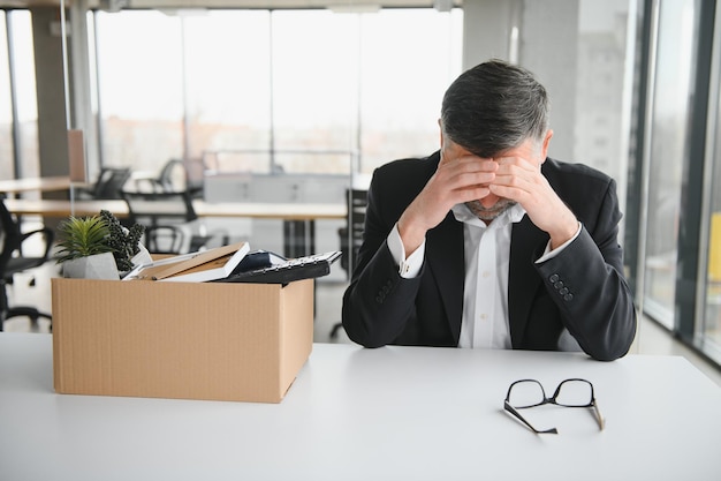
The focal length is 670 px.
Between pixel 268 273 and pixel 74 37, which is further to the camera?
pixel 74 37

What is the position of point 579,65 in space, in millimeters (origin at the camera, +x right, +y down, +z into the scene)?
(1304, -1040, 3988)

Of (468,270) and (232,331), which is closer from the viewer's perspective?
(232,331)

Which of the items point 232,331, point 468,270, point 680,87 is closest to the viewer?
point 232,331

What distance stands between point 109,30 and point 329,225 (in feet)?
6.09

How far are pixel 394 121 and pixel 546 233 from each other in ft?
9.18

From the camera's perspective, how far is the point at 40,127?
433cm

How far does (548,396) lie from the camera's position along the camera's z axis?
1.20 meters

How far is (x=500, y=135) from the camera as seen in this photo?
4.34 ft

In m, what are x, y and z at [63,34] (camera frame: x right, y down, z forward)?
(-1.86, -1.29, 4.21)

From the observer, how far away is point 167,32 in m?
4.23

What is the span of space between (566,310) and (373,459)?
0.63 meters

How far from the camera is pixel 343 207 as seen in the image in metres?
4.35

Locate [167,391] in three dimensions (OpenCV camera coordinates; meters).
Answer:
(-0.34, 0.26, 1.18)

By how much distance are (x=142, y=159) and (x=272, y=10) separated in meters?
1.26

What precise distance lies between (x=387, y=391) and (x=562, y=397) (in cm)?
31

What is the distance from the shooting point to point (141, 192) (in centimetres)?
436

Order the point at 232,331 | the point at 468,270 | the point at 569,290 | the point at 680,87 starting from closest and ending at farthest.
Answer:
the point at 232,331
the point at 569,290
the point at 468,270
the point at 680,87

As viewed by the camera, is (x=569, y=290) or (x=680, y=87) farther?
(x=680, y=87)

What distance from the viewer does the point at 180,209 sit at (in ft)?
14.3

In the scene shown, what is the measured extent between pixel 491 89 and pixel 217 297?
2.27ft

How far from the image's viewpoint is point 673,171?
4070 millimetres

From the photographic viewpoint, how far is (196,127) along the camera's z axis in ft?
14.1
